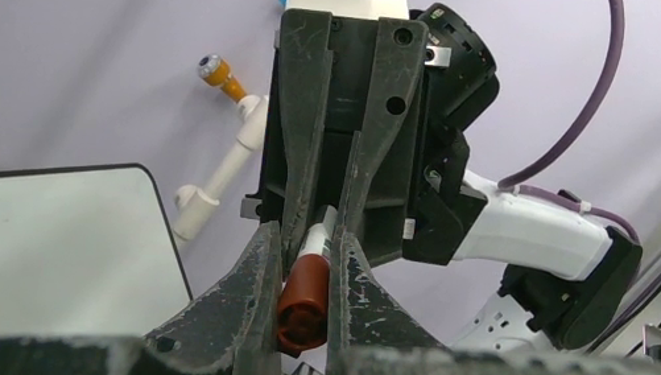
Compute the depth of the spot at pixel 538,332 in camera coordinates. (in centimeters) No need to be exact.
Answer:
It's roughly 53 cm from the lens.
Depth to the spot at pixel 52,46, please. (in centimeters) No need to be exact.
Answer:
It's about 81 cm away.
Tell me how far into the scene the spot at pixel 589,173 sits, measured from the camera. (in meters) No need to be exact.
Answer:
Its depth is about 0.85 m.
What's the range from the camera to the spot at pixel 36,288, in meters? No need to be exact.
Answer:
Roughly 0.47 m from the viewpoint.
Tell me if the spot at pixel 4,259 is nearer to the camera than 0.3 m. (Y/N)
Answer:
N
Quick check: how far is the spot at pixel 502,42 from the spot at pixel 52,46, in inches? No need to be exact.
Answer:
It comes to 25 in.
